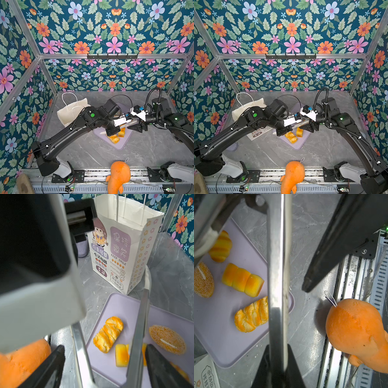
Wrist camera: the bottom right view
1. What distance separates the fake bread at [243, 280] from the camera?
About 29 centimeters.
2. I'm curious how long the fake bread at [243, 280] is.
About 9 centimeters.
